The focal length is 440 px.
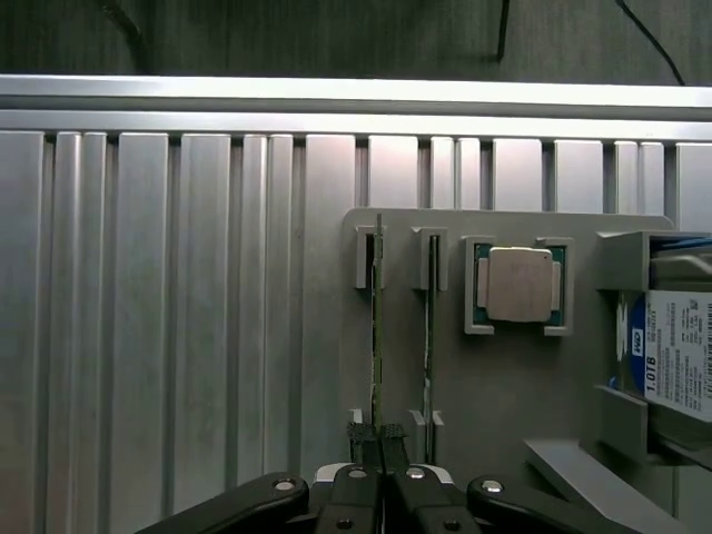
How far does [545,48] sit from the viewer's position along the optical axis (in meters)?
1.160

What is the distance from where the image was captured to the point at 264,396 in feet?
0.901

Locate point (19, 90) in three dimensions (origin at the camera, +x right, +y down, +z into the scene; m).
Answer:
(-0.214, -0.116, 0.276)

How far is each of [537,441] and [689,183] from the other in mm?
192

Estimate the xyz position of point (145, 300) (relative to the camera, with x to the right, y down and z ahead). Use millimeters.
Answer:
(-132, 18, 275)

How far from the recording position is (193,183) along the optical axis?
0.908 feet

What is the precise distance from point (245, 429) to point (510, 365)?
169mm

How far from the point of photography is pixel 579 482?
0.720 ft

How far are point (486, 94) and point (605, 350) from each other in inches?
7.05

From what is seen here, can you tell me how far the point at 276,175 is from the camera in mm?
278

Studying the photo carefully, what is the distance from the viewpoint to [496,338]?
269 millimetres

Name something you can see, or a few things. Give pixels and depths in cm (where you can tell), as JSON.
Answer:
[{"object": "grey fixture plate", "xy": [500, 389], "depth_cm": 26.8}, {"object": "hard drive", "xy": [674, 356], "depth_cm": 21.6}, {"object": "processor", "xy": [518, 285], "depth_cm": 25.5}, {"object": "ram", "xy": [378, 323]}]

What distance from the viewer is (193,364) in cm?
27.4

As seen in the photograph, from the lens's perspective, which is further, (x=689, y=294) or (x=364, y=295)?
(x=364, y=295)

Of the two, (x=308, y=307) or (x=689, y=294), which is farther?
(x=308, y=307)

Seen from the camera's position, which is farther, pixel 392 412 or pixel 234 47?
pixel 234 47

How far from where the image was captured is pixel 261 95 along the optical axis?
279mm

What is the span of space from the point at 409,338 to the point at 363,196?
9.4 centimetres
